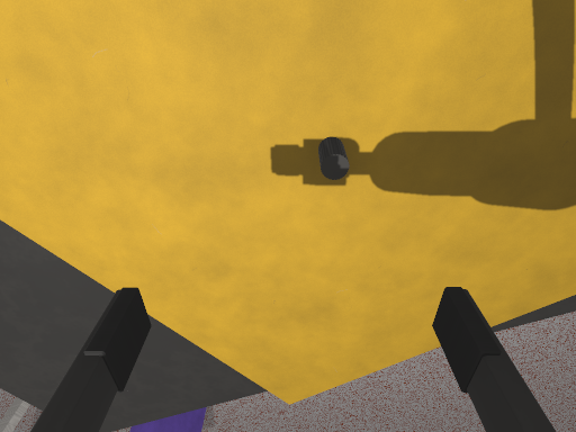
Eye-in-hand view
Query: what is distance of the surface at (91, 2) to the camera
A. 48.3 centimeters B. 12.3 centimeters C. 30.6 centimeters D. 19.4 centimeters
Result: D. 19.4 centimeters
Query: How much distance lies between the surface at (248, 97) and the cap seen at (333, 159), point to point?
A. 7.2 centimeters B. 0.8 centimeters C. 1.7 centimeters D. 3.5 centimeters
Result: A. 7.2 centimeters
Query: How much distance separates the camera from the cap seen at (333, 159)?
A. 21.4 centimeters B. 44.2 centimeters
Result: A. 21.4 centimeters
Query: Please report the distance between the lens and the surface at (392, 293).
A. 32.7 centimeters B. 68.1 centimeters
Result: A. 32.7 centimeters
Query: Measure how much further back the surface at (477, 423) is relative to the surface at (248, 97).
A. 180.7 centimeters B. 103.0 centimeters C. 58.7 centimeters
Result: A. 180.7 centimeters
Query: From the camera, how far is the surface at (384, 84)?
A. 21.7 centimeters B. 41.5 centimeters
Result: A. 21.7 centimeters
